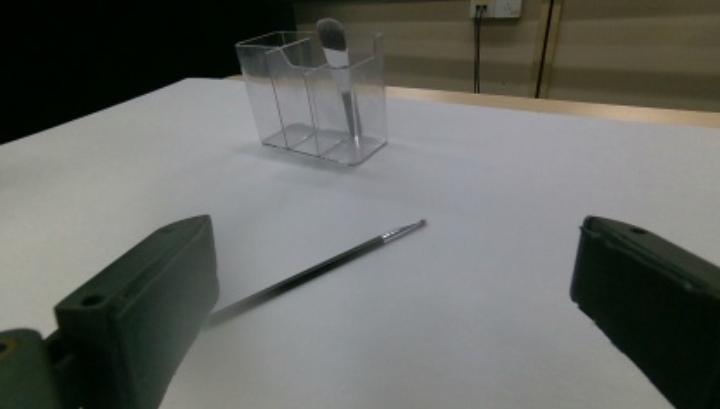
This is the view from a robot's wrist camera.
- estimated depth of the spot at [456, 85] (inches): 60.5
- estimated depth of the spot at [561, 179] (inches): 11.1
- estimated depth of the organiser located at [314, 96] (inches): 12.4
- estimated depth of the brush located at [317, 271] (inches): 9.0
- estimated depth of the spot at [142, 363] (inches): 2.4
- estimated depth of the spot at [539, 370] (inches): 6.4
